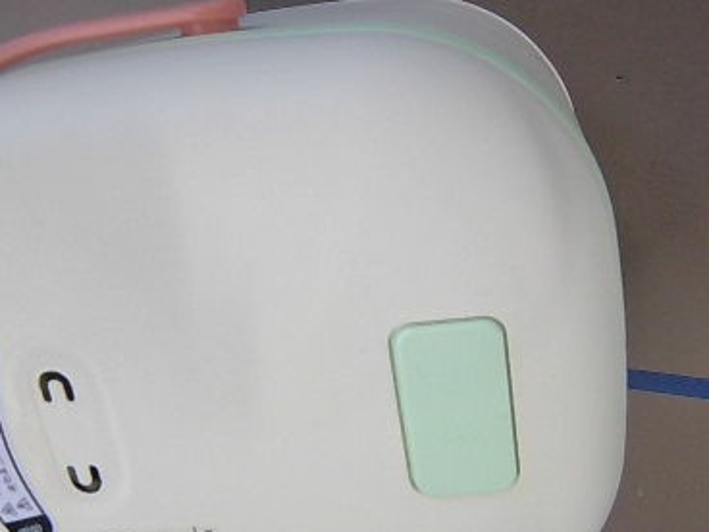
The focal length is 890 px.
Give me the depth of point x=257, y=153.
7.4 inches
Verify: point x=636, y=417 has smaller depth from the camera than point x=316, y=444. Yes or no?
no
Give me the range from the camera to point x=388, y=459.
8.1 inches
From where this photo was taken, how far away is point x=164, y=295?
7.9 inches
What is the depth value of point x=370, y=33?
7.8 inches
